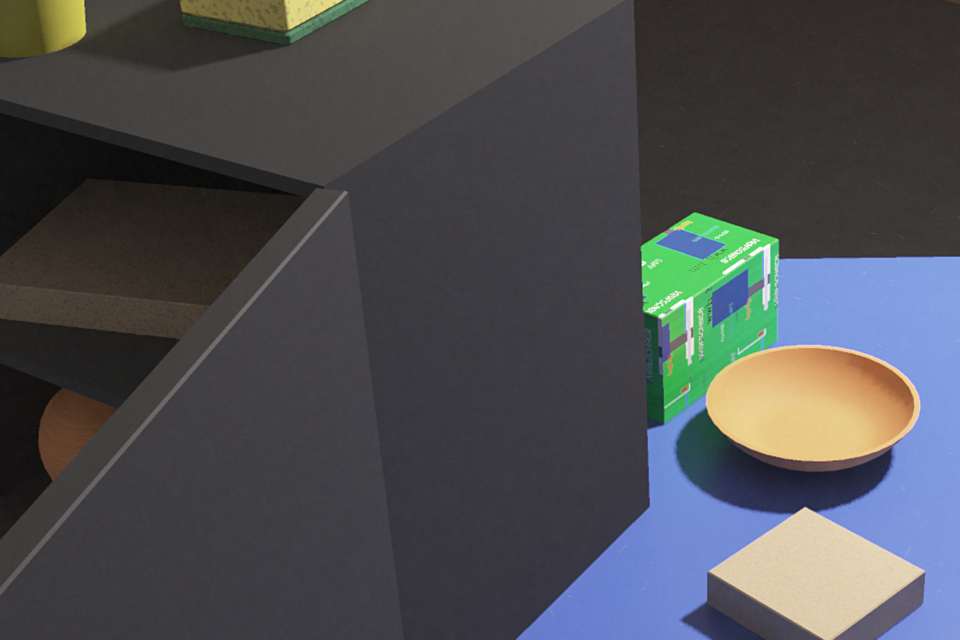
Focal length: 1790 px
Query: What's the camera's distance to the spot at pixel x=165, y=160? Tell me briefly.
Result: The spot at pixel x=165, y=160 sits 1.093 metres from the camera.
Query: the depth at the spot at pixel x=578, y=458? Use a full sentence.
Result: The spot at pixel x=578, y=458 is at a depth of 0.930 metres.
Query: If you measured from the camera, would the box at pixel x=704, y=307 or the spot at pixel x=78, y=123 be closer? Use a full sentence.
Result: Depth-wise, of the box at pixel x=704, y=307 and the spot at pixel x=78, y=123, the nearer is the spot at pixel x=78, y=123.
